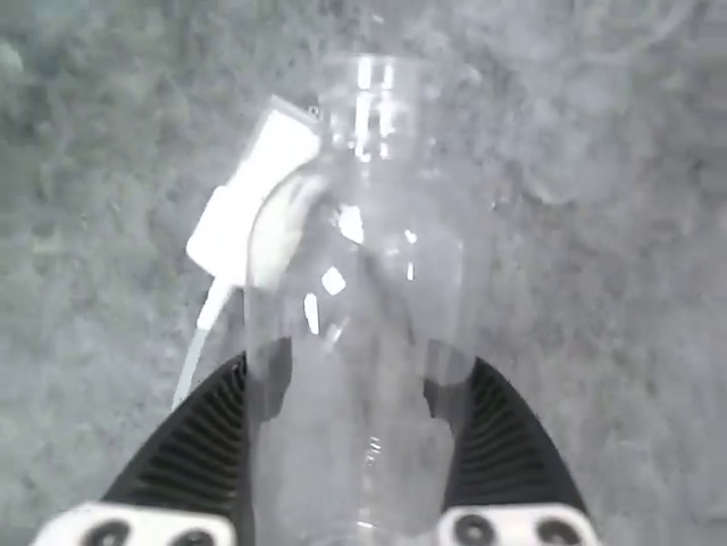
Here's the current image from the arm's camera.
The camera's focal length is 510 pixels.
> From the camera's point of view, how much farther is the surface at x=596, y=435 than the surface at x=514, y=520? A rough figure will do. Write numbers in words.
eight centimetres
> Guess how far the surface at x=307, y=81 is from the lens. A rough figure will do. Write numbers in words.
thirteen centimetres
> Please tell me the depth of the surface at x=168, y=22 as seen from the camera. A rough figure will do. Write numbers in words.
twelve centimetres
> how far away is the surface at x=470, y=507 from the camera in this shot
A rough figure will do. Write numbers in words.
eight centimetres
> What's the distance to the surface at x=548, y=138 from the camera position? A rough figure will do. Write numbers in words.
thirteen centimetres
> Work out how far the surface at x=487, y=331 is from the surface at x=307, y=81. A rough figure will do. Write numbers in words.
eight centimetres
